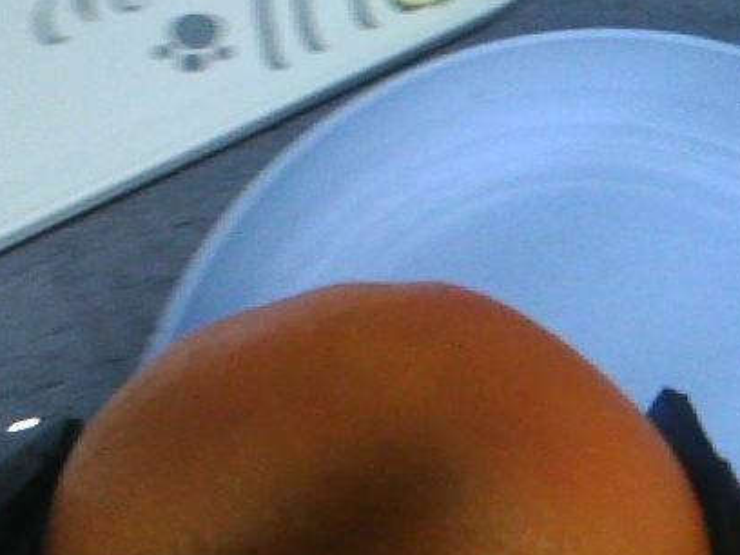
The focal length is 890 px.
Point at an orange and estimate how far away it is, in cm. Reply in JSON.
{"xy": [365, 534], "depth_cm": 7.6}
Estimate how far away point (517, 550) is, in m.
0.077
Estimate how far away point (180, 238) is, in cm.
23.7
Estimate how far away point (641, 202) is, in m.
0.244
